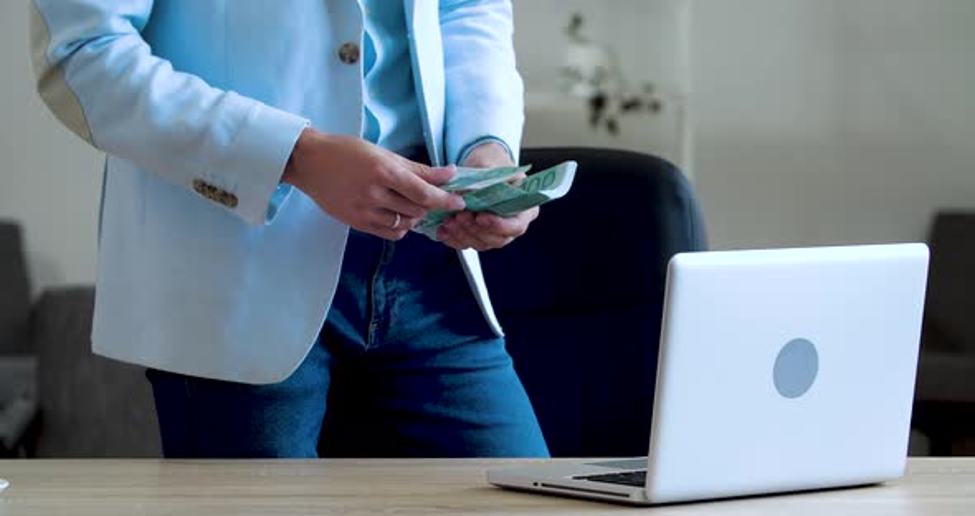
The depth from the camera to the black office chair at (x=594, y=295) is two hundred fifty-two centimetres.
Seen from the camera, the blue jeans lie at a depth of two hundred twelve centimetres.
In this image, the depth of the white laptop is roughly one hundred seventy-seven centimetres.
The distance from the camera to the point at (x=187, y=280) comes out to two hundred five centimetres.
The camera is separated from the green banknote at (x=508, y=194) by one hundred ninety-five centimetres.
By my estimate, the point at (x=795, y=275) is one hundred seventy-six centimetres from the camera.
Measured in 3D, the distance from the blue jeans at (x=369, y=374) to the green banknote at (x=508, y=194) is twenty-seven centimetres.
